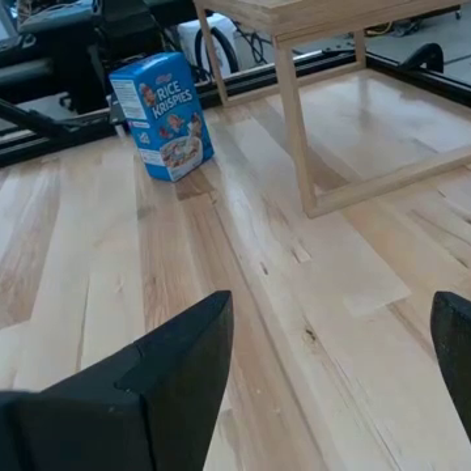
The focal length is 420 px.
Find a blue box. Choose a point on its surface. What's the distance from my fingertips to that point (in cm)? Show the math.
Where the fingertips would meet: pixel (334, 312), depth ≈ 10.9 cm
Blue box: pixel (152, 84), depth ≈ 43.5 cm
Forward = object depth − fingertip depth = 43.5 − 10.9 = 32.6 cm
Right of the fingertips ≈ -15.6 cm
Down from the fingertips ≈ -17.9 cm
Total distance = √(forward² + right² + down²) = √(32.6² + (-15.6)² + (-17.9)²) = 40.3 cm
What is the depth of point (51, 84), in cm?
101.7
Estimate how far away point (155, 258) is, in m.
0.37
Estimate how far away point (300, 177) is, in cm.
35.9
